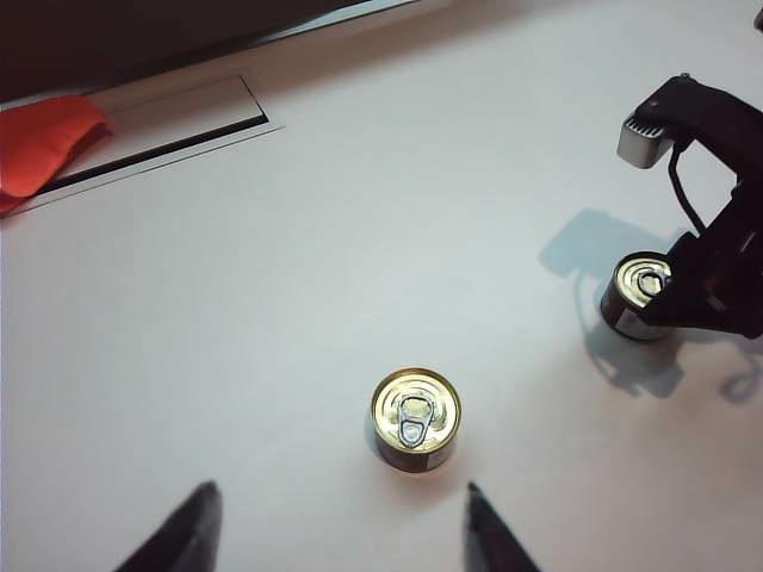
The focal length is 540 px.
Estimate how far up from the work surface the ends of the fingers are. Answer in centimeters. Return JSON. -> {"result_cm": 23.8}
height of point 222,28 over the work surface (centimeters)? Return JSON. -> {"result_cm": 3.7}
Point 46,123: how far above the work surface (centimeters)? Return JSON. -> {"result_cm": 2.4}
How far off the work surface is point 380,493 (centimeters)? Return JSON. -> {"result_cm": 0.0}
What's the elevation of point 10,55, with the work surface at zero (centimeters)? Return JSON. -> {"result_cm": 6.7}
